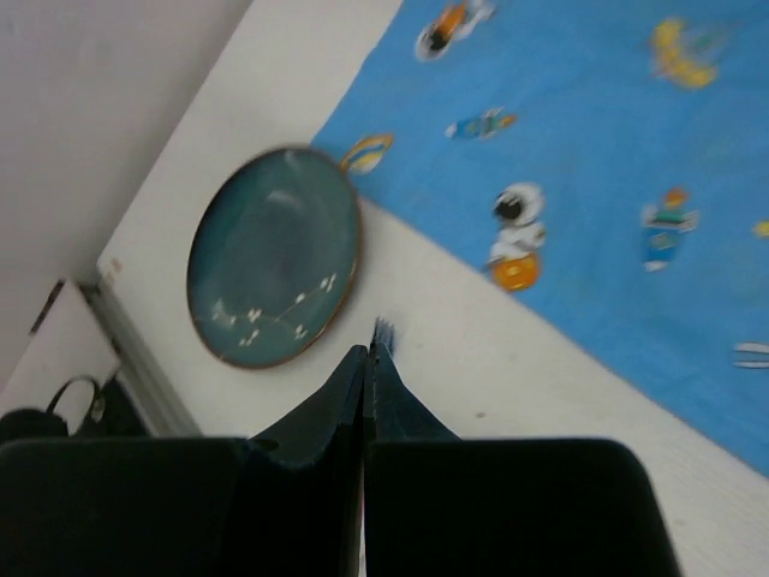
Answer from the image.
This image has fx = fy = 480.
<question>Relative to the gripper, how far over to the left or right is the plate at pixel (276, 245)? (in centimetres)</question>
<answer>Close to 10.0 cm left.</answer>
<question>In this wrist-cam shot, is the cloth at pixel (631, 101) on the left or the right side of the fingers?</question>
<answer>My answer: right.</answer>
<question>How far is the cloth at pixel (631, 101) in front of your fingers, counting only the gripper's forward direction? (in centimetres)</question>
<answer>Estimated 22.9 cm.</answer>
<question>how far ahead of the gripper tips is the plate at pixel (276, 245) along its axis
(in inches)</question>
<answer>9.8 in forward.</answer>
